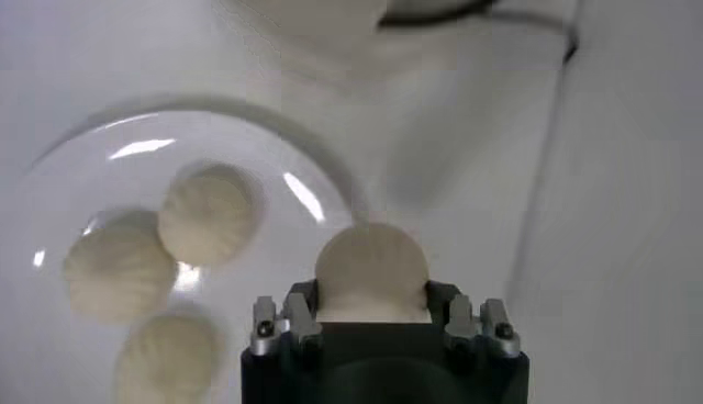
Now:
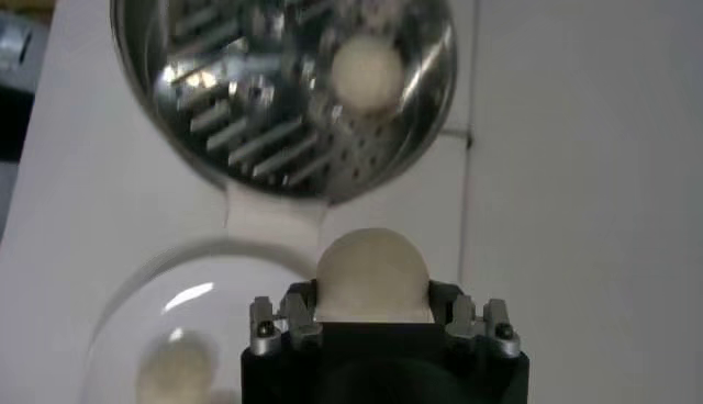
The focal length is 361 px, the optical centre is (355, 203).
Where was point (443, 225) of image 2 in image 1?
[495, 168]
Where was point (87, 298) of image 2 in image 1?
[34, 99]
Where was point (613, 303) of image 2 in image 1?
[685, 317]
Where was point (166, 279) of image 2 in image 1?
[142, 111]
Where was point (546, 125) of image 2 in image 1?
[669, 76]
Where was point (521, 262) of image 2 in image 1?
[586, 232]
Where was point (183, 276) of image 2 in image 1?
[166, 114]
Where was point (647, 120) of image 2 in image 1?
out of view
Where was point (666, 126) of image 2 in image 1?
out of view
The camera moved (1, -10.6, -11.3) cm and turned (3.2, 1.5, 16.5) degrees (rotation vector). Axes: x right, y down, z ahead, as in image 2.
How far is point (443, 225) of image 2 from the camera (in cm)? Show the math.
In image 1: (495, 168)
Lens distortion: small
Corrected for the turn = (495, 168) rotated by (-3.2, -1.5, -16.5) degrees = (471, 152)
Shift in y = 152 − 225 = -73 px
Pixels from centre = 152 − 203 = -51 px
Depth = (focal length × move down − pixels from centre × move ahead) ÷ shift = (361 × (-10.6) − (-51) × (-11.3)) ÷ (-73) = (-3826.6 − 576.3) ÷ (-73) = -4402.9 ÷ (-73) = 60.3 cm
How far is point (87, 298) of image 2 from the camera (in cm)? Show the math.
In image 1: (34, 99)
Lens distortion: small
Corrected for the turn = (34, 99) rotated by (-3.2, -1.5, -16.5) degrees = (5, 216)
Shift in x = 5 − 87 = -82 px
Pixels from centre = 5 − 355 = -350 px
Depth = (focal length × move right − pixels from centre × move ahead) ÷ shift = (361 × 1 − (-350) × (-11.3)) ÷ (-82) = (361 − 3955) ÷ (-82) = -3594 ÷ (-82) = 43.8 cm
